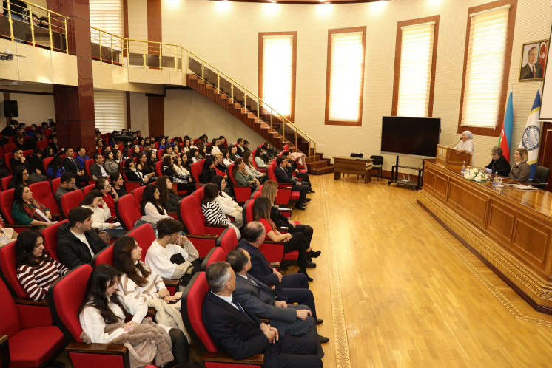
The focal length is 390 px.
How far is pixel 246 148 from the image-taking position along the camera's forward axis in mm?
11266

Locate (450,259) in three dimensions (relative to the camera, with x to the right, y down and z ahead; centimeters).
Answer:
(234, 101, 526)

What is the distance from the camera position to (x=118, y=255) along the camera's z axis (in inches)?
112

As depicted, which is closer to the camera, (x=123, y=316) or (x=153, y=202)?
(x=123, y=316)

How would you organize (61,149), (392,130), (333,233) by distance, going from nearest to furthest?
(333,233)
(61,149)
(392,130)

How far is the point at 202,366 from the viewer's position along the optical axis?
1.54 meters

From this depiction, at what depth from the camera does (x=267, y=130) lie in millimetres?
12620

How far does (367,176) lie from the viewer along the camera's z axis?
10.9m

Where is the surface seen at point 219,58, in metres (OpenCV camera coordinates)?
(-1.93, -4.29, 13.56)

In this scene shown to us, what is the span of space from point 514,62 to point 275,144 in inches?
271

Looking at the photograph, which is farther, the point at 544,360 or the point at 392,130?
the point at 392,130

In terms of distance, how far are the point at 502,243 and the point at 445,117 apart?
6092mm

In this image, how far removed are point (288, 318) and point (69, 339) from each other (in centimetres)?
136

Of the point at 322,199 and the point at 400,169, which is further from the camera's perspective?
the point at 400,169

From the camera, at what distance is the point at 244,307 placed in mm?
2628

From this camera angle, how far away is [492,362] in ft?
10.0

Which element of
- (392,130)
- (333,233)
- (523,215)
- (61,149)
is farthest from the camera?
(392,130)

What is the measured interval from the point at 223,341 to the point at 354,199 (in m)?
6.99

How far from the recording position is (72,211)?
10.5 ft

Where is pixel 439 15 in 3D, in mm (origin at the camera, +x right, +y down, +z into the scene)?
(4203, -4354, 10112)

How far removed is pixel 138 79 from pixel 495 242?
10207 millimetres

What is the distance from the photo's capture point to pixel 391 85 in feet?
37.3

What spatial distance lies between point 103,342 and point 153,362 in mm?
318
